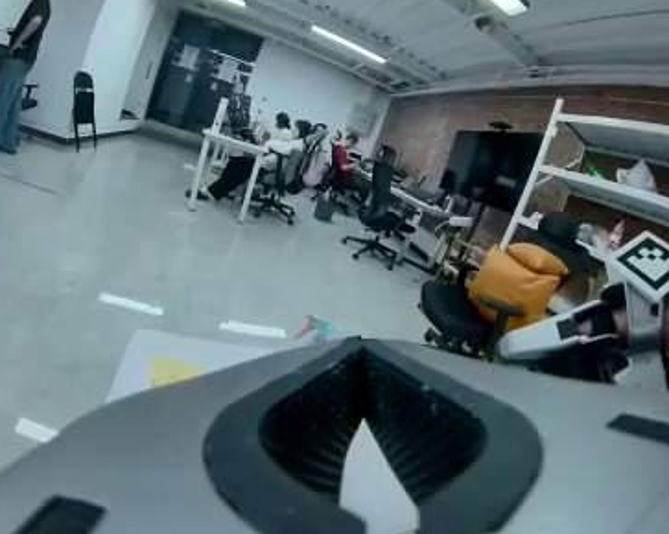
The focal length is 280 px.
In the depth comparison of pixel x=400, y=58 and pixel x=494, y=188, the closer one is pixel x=494, y=188.
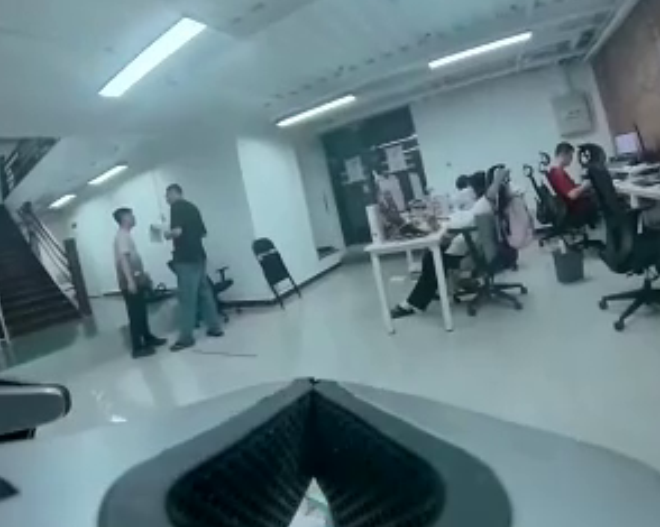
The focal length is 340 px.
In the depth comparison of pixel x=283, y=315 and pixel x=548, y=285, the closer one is pixel x=548, y=285.
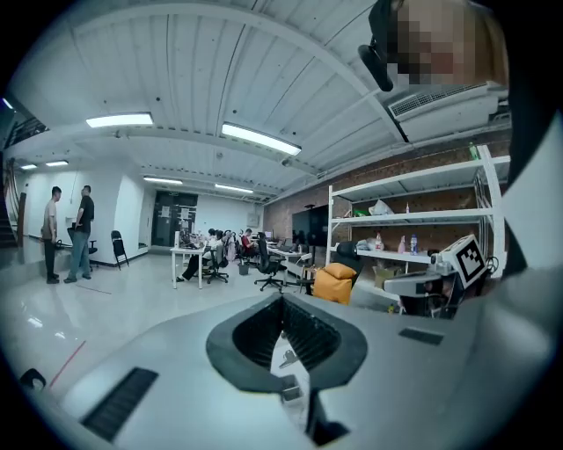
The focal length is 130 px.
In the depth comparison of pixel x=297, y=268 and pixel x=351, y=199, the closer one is pixel x=351, y=199.
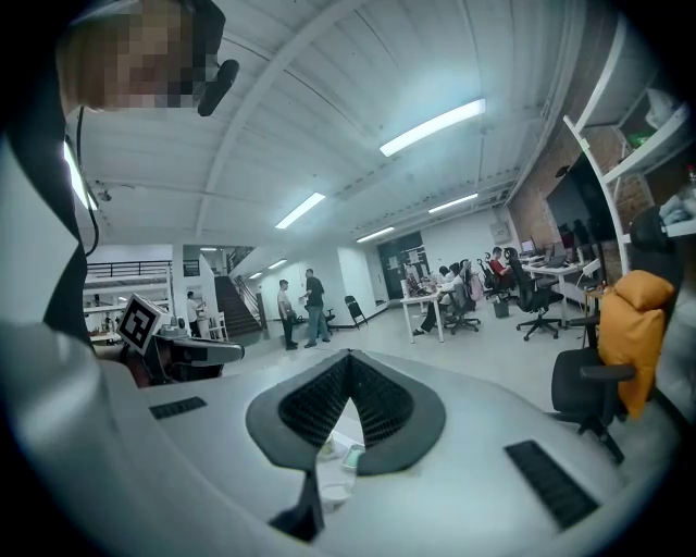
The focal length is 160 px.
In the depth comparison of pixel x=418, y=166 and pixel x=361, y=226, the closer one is pixel x=418, y=166.
